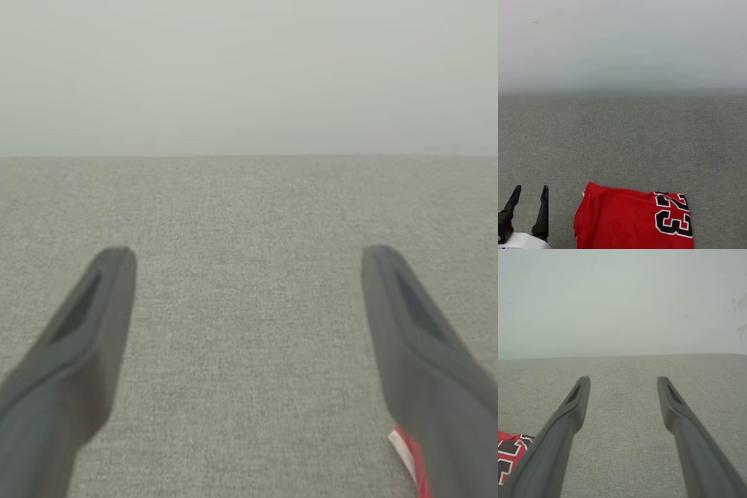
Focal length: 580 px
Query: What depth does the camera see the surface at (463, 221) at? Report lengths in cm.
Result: 38.1 cm
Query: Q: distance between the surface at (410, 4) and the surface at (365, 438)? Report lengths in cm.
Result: 49.1 cm
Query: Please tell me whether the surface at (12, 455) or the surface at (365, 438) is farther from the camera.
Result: the surface at (365, 438)
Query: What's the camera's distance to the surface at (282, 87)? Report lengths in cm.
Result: 62.6 cm
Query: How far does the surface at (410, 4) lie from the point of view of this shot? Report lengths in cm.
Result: 58.0 cm
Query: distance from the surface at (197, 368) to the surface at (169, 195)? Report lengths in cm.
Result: 17.9 cm
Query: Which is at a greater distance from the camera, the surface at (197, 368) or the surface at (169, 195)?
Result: the surface at (169, 195)
